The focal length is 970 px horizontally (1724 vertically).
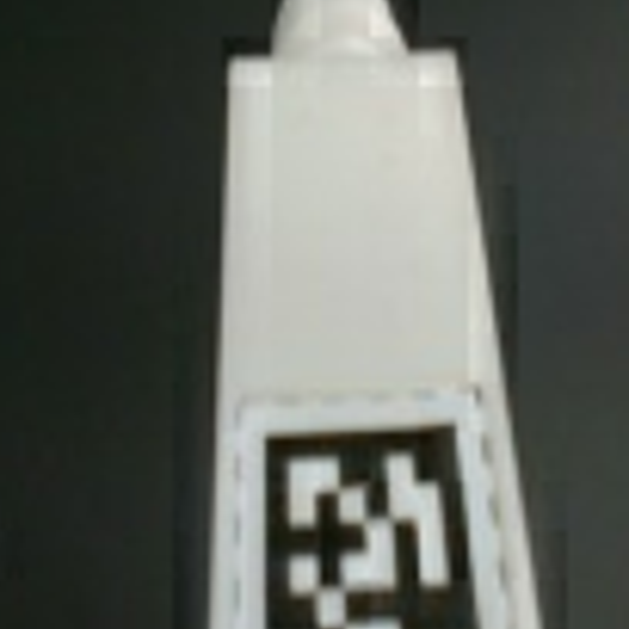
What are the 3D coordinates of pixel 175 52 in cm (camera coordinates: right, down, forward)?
(-3.8, -4.0, 26.9)

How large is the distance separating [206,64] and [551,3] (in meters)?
0.11

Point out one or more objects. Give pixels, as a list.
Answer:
- long white plastic desk leg (385, 484)

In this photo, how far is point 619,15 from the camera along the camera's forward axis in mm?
302

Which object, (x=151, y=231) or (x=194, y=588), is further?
(x=151, y=231)

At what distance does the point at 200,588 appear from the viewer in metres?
0.21

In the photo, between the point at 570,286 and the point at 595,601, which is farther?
the point at 570,286

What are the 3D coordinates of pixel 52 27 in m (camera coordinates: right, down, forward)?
(-0.070, -0.043, 0.264)

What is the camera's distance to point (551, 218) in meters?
0.27

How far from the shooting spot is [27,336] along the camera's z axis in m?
0.23

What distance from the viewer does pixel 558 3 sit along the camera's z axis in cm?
30.0

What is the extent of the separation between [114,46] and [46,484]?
80mm

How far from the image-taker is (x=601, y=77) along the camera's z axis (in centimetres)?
29.0

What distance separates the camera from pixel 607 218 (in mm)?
269

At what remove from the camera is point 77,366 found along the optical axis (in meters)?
0.23

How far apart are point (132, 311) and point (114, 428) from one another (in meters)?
0.02

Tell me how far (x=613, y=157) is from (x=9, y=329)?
16.6cm

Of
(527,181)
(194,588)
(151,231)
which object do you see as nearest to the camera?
(194,588)
